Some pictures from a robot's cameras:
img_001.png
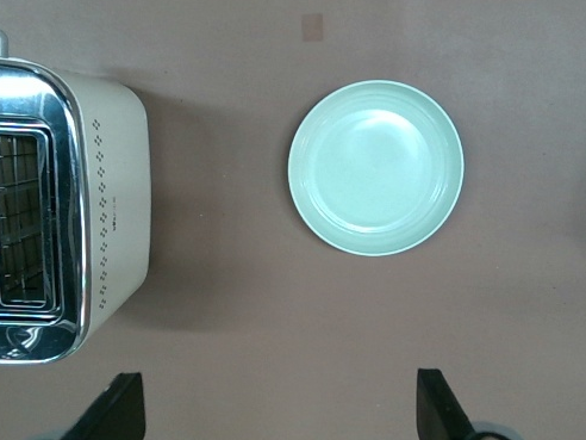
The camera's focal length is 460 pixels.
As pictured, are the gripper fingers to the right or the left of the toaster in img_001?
Right.
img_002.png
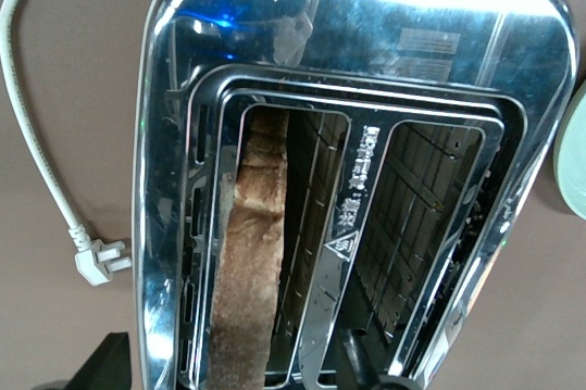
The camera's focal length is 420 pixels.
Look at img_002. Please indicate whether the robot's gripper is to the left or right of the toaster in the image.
Left.
